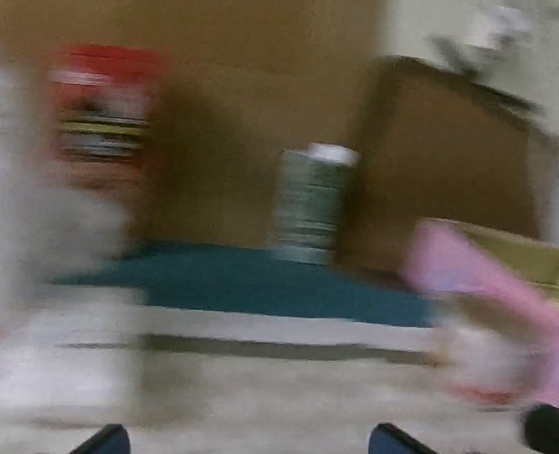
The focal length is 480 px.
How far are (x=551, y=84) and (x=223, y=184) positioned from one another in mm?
534

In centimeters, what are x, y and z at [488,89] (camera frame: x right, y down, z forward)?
(28.9, -20.4, 60.6)

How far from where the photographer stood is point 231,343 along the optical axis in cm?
31.1

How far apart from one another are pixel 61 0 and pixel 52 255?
0.34 metres

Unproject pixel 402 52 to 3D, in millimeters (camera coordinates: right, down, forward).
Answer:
(154, -227, 566)

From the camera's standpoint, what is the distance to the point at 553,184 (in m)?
0.66

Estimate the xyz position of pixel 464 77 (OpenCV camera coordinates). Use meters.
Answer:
(0.248, -0.211, 0.591)

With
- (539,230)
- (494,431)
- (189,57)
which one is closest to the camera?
(494,431)

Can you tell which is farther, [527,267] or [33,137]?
[527,267]

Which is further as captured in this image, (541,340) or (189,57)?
(189,57)

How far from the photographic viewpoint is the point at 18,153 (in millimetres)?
215

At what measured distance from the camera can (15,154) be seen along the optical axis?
0.701ft

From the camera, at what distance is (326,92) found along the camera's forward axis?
0.55 meters

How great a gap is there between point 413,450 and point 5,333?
0.22m

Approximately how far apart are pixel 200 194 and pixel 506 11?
1.496ft

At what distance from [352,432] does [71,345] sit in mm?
158

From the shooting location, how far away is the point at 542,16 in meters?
0.60

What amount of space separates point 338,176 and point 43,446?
408mm

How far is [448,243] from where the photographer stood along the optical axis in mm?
473

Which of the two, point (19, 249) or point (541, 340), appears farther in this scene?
point (541, 340)

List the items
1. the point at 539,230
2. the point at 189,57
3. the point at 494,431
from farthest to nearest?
the point at 539,230 → the point at 189,57 → the point at 494,431

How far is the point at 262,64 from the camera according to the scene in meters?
0.52

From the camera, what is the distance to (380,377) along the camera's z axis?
1.011ft
